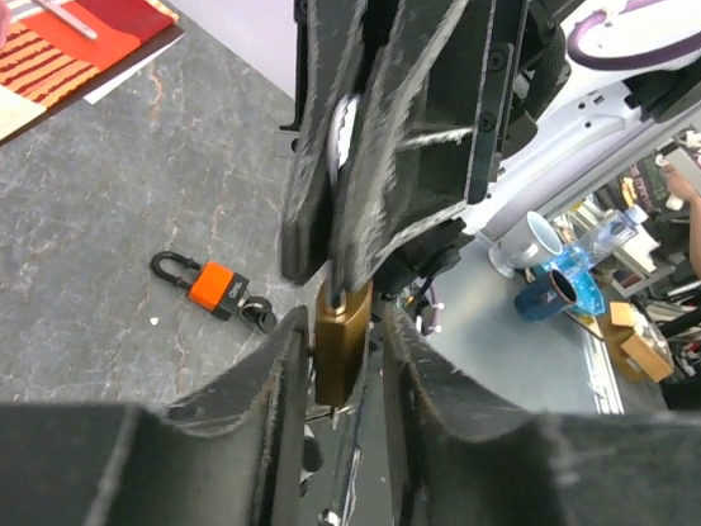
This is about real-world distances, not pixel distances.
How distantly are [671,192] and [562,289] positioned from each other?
31.76 inches

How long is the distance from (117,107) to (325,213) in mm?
505

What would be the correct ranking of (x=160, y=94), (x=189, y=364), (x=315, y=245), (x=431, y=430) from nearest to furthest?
1. (x=431, y=430)
2. (x=315, y=245)
3. (x=189, y=364)
4. (x=160, y=94)

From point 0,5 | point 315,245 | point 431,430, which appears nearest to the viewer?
point 431,430

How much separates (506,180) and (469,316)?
11.05 inches

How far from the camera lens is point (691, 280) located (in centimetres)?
394.7

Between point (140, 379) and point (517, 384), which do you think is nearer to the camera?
point (140, 379)

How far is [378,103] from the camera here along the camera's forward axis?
0.351 feet

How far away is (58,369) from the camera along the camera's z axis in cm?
34.6

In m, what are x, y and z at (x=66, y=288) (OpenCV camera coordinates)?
(-0.218, 0.019, 0.380)

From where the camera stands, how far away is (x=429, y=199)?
155mm

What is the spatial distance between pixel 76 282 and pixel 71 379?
0.266 feet

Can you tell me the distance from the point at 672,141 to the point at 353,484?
81.1 centimetres

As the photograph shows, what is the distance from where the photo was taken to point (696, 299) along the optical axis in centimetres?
377.1

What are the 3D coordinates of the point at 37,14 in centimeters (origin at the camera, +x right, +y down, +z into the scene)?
(-33.0, -26.2, 51.4)

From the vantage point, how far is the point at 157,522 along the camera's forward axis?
0.142 feet

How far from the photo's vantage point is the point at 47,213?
404mm

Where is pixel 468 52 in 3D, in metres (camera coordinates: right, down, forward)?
(0.034, -0.061, 0.143)

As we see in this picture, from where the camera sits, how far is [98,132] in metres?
0.484

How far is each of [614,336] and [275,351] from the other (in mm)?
3271

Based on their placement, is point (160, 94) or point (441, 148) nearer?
point (441, 148)

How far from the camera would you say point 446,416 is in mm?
69

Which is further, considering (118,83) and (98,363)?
(118,83)
